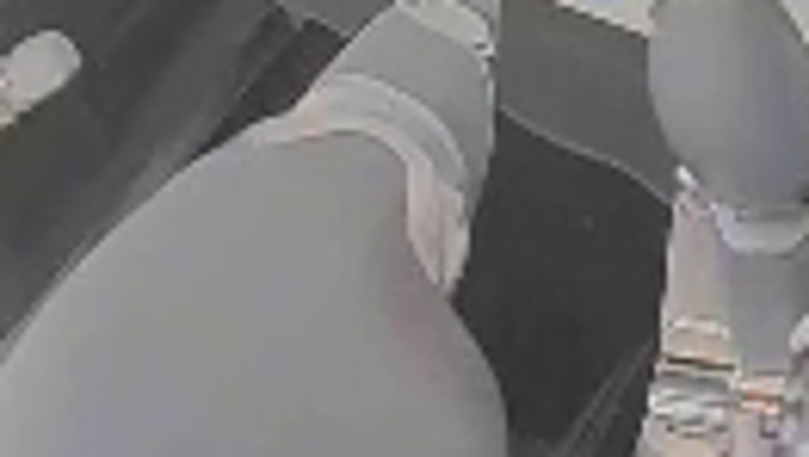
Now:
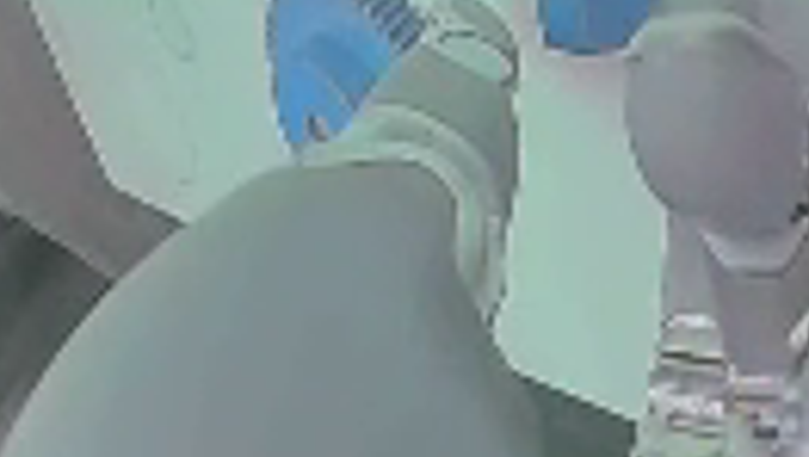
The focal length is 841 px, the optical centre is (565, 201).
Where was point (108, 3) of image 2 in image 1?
out of view
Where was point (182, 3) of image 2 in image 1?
out of view
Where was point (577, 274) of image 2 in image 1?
out of view
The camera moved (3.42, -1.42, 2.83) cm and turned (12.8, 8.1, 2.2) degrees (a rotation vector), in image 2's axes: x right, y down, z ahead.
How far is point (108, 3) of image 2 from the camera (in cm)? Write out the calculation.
In image 1: out of view, so can't triangulate
Depth ≈ 29.0 cm
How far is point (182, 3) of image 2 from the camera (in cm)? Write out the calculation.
In image 1: out of view, so can't triangulate
Depth ≈ 25.3 cm
